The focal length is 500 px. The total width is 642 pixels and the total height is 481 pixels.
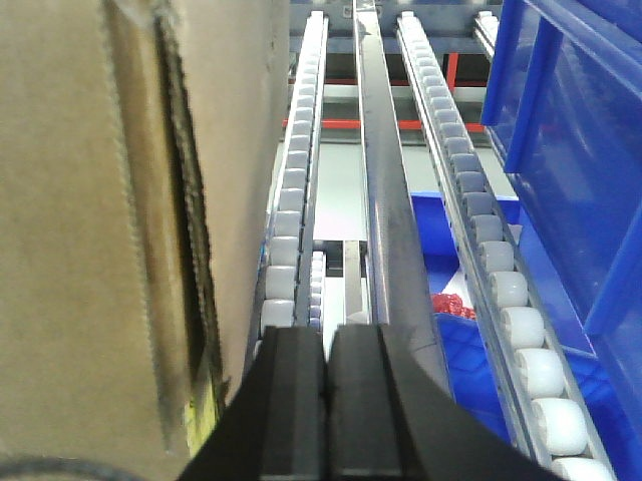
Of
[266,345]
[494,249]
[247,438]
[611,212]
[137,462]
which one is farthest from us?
[494,249]

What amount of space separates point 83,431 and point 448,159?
43.8 cm

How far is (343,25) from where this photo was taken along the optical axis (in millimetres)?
932

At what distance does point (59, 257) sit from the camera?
3.90 inches

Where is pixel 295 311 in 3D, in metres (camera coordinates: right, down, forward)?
(-0.020, 0.066, 0.369)

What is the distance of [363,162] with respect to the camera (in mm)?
497

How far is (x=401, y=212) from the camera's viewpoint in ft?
1.391

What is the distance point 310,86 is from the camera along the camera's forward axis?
684 millimetres

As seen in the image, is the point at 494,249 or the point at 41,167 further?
the point at 494,249

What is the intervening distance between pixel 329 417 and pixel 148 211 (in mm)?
53

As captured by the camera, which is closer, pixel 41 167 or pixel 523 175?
pixel 41 167

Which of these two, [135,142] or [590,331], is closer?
[135,142]

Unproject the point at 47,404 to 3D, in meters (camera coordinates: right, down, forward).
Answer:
(-0.065, 0.043, 0.119)

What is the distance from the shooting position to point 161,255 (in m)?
0.106

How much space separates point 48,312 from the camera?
4.13 inches

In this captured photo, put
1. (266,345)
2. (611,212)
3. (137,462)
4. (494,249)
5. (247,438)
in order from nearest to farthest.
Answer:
(247,438), (266,345), (137,462), (611,212), (494,249)

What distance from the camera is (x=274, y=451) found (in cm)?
6.8

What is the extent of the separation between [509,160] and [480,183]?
0.034 m

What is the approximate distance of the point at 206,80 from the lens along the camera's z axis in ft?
0.359

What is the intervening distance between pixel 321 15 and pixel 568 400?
30.92 inches

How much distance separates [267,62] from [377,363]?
0.175 meters

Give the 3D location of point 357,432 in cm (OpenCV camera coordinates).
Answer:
(0.5, 3.2, 7.5)

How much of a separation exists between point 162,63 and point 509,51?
0.466m
